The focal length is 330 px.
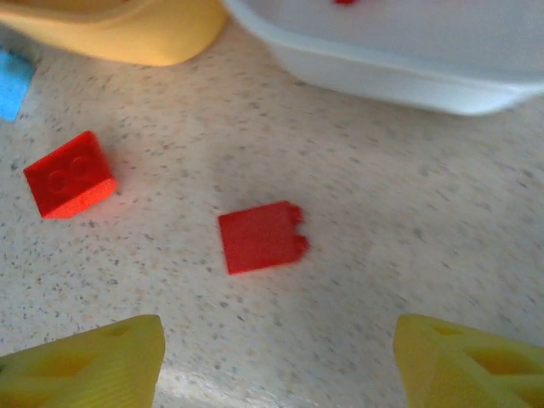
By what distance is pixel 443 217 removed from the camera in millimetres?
167

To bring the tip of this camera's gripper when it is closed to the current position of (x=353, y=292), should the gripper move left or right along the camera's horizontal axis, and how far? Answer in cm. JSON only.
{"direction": "right", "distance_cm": 4.0}

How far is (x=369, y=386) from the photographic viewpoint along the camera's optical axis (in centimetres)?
16.8

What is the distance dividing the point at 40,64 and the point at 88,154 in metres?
0.093

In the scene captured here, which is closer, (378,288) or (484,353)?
(484,353)

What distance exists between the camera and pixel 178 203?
19.5 cm

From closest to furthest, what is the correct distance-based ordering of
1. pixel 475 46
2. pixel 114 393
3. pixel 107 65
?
pixel 114 393
pixel 475 46
pixel 107 65

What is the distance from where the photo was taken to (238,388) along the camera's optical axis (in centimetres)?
18.1

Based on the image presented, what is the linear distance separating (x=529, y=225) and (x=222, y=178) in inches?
6.23

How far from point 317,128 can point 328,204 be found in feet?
0.137

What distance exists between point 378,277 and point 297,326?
0.050 metres

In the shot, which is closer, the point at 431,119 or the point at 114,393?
the point at 114,393

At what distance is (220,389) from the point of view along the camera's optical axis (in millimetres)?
183

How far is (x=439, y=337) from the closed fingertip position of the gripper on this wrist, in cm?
4.1

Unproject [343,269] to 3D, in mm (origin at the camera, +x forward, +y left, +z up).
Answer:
(174, -37, -32)

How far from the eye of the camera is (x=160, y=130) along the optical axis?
0.200 m

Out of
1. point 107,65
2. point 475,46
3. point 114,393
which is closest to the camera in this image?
point 114,393

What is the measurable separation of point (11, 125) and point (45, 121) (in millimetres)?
27

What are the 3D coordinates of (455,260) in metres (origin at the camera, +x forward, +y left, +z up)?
(0.164, -0.090, -0.026)

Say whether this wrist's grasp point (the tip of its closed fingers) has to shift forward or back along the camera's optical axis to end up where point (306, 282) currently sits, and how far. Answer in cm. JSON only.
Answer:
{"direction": "forward", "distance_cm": 8.5}

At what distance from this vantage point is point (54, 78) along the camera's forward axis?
217 millimetres

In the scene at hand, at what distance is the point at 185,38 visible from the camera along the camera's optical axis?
170mm

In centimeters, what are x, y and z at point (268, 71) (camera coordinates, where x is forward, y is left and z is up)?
(18.9, 0.3, 7.7)

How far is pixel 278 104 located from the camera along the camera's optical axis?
18.6 cm

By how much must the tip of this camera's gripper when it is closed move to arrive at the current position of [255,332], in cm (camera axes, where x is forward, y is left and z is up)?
(8.9, 1.1, -3.4)

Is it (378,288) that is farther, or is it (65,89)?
(65,89)

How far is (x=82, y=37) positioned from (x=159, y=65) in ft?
0.139
